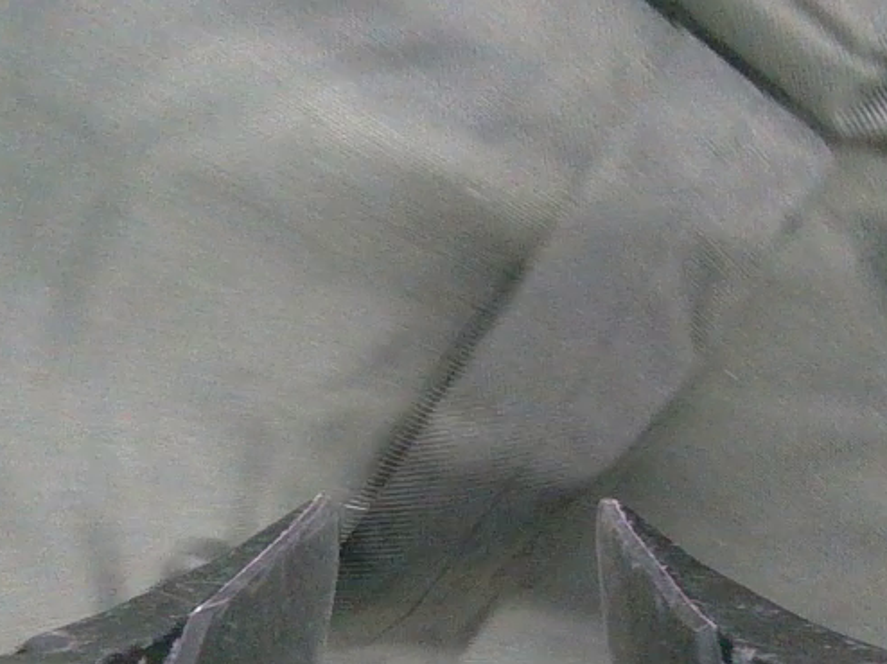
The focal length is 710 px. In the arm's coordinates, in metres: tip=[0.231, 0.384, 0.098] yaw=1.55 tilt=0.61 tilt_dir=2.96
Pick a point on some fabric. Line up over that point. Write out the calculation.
Fabric: at (261, 218)
Spot straight below the gripper: (461, 492)
Offset right in the picture ≈ -0.043 m
Offset up in the picture ≈ 0.061 m
Picture right, in the arm's axes = (cos(yaw), sin(yaw)) = (cos(1.55), sin(1.55)) = (0.021, 1.000)
Picture up, in the arm's axes = (-sin(yaw), cos(yaw)) = (-1.000, 0.021)
Move = offset right × picture right + offset up × picture up = -0.043 × (0.021, 1.000) + 0.061 × (-1.000, 0.021) = (-0.062, -0.042) m
Target = tip + move = (0.231, 0.384) + (-0.062, -0.042) = (0.169, 0.342) m
Length of the move = √((-0.062)² + (-0.042)²) = 0.075 m
Lined up to begin with (within 0.02 m)? 0.075 ≥ 0.02, so no
